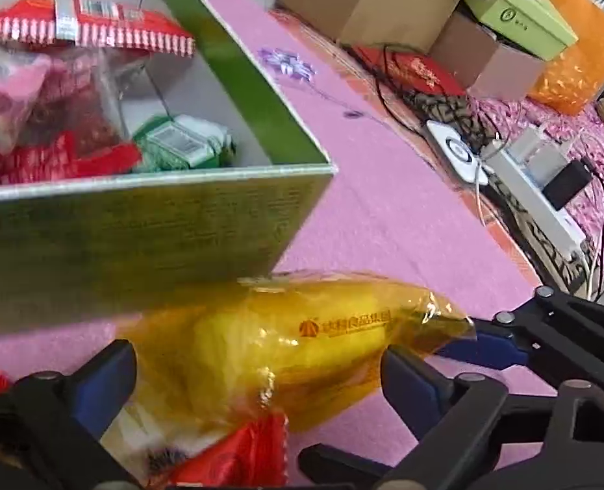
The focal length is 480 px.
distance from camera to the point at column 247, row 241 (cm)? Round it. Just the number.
16
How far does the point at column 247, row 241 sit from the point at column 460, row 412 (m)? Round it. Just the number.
0.10
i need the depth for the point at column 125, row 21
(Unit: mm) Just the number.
197
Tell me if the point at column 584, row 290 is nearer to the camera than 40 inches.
Yes.
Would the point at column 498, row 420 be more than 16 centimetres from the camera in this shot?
No.
